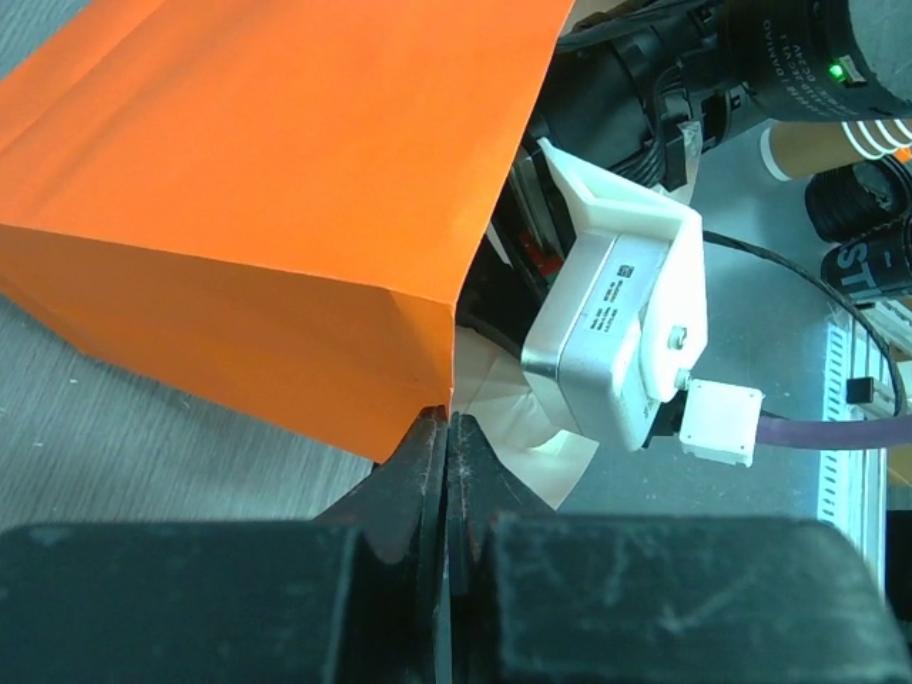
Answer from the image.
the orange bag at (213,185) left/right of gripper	left
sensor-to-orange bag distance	159 mm
